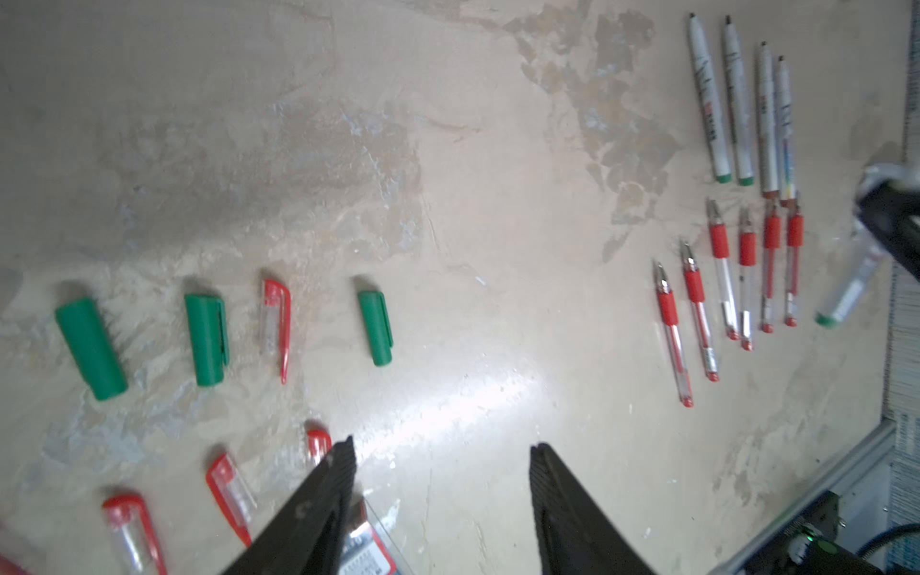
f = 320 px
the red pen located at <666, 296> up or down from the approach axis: down
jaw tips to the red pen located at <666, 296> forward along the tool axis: 17.4 cm
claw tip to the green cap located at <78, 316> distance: 16.0 cm
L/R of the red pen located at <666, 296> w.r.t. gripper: right
